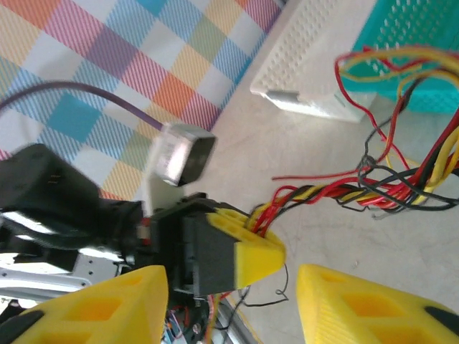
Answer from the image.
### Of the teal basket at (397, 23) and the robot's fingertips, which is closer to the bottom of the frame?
the robot's fingertips

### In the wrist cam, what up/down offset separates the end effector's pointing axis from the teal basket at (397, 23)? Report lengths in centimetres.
up by 8.6 cm

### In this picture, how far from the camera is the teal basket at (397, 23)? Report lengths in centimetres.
34.4 cm

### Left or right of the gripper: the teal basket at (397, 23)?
right

